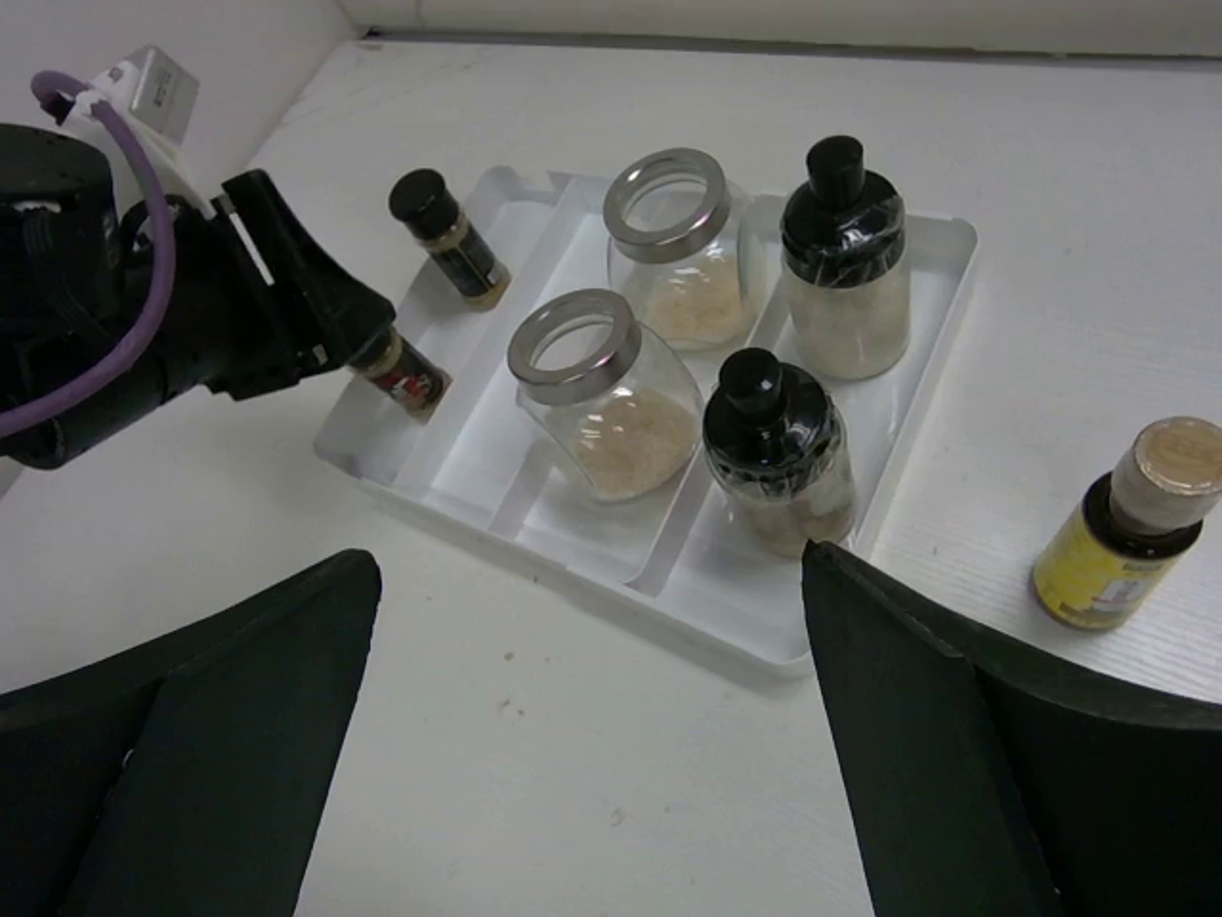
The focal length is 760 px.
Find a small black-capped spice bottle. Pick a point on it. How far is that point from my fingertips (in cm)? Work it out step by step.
Where the fingertips would meet: pixel (588, 561), depth ≈ 14.9 cm
Small black-capped spice bottle: pixel (426, 209), depth ≈ 47.3 cm
Ahead = object depth - fingertip depth = 47.3 - 14.9 = 32.4 cm
Right of the fingertips ≈ -11.3 cm
Down from the fingertips ≈ -17.9 cm
Total distance = √(ahead² + right² + down²) = √(32.4² + (-11.3)² + (-17.9)²) = 38.7 cm
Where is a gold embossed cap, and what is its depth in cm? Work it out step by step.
Pixel: (1169, 478)
Opposite edges: (1166, 419), (1166, 530)
Size in the image = 530 - 419 = 111 px
Physical size ≈ 3.6 cm
Distance from the camera = focal length · physical size / size in the image = 760 · 3.6 / 111 = 24.6 cm
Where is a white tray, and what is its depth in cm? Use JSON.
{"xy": [669, 553], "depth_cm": 42.3}
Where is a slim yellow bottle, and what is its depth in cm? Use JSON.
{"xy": [1135, 524], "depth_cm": 25.0}
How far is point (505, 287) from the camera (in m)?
0.559
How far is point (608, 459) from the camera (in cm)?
40.0
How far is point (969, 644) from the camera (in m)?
0.091
